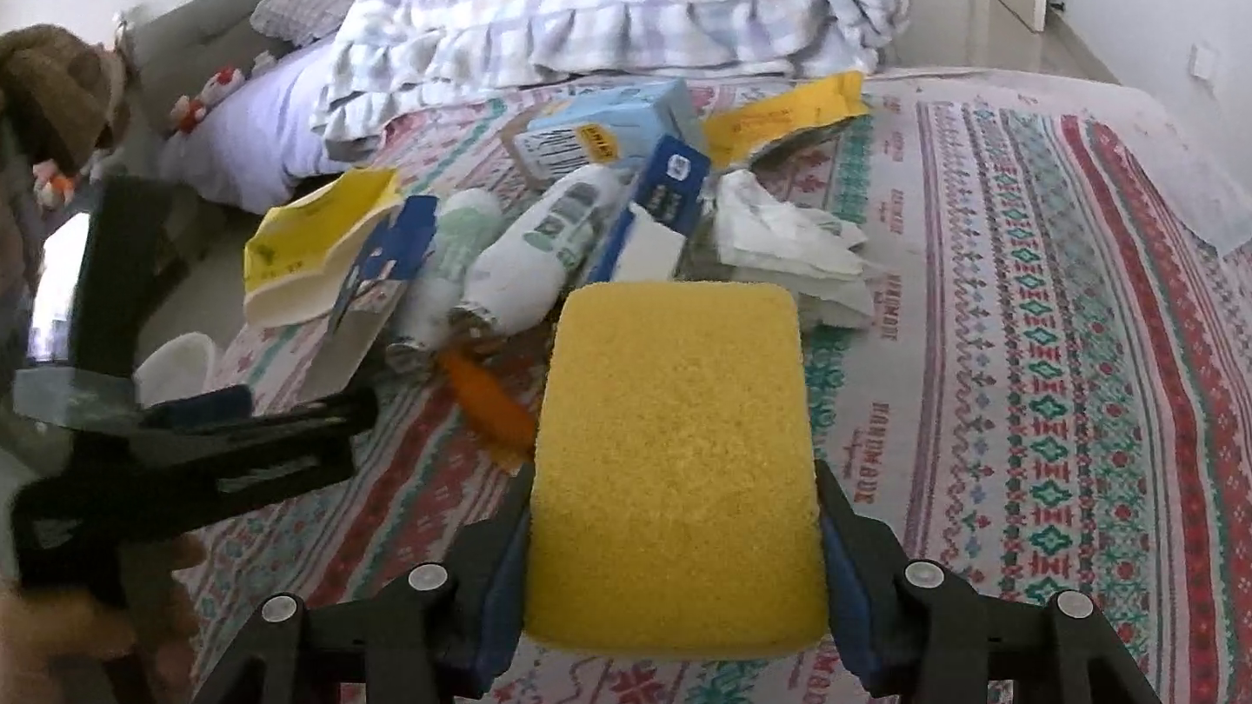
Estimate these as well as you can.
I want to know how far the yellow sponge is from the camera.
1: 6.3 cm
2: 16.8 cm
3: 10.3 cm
3: 10.3 cm

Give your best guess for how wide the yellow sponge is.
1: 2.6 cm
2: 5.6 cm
2: 5.6 cm

